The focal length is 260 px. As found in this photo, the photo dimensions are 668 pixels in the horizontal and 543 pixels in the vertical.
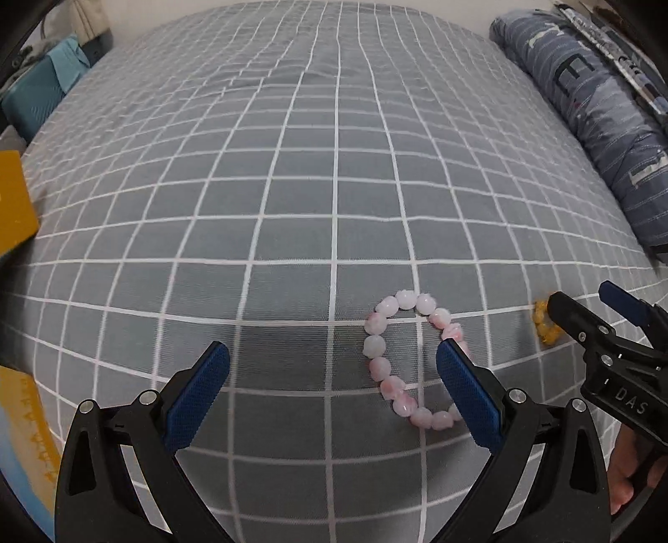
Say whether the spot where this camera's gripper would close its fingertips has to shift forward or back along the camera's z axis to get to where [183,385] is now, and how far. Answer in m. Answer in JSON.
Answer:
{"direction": "back", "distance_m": 0.059}

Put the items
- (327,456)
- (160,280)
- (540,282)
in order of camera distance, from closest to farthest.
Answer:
(327,456), (160,280), (540,282)

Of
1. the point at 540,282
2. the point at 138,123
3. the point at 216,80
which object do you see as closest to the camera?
the point at 540,282

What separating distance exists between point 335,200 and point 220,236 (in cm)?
8.3

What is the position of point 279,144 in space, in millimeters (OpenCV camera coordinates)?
(-47, -115, 203)

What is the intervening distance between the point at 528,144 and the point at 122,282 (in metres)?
0.52

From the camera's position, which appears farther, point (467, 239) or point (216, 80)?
point (216, 80)

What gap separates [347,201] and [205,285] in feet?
0.36

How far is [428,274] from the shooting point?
15.5cm

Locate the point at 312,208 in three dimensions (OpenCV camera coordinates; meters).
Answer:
(-0.013, -0.046, 0.172)

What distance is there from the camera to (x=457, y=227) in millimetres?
176

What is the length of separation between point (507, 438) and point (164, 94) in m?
0.49

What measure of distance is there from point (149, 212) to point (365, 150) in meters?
0.19

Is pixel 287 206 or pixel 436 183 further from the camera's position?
pixel 436 183

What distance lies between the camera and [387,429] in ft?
0.37

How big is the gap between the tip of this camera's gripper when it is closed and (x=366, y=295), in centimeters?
3.4

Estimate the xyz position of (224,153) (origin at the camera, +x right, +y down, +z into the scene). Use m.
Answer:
(-0.095, -0.107, 0.194)

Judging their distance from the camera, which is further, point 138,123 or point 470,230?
point 138,123

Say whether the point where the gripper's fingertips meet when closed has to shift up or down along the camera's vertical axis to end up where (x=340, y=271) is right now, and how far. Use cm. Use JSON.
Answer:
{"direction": "up", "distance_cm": 3.7}

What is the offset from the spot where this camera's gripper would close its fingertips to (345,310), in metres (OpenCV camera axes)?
(0.008, -0.015, 0.010)

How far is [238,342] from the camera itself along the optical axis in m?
0.13

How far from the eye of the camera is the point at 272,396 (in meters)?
0.12

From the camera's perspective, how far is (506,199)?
20.1 cm

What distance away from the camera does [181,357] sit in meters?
0.12

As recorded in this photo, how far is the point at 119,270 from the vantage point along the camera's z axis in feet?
0.45

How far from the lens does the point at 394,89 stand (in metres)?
0.28

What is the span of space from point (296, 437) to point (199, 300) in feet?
0.31
